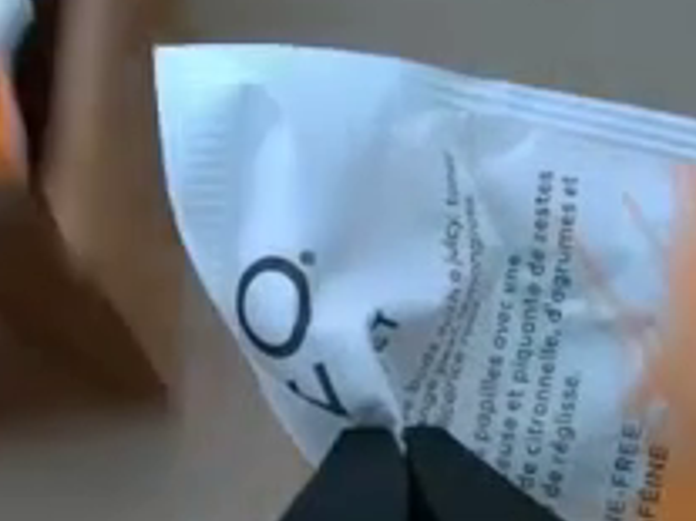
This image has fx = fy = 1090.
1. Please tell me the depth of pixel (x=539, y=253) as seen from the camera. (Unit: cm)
11.4cm
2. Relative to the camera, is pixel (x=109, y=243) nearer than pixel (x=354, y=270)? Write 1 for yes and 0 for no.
0
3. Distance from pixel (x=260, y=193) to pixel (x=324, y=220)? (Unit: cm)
0.7cm
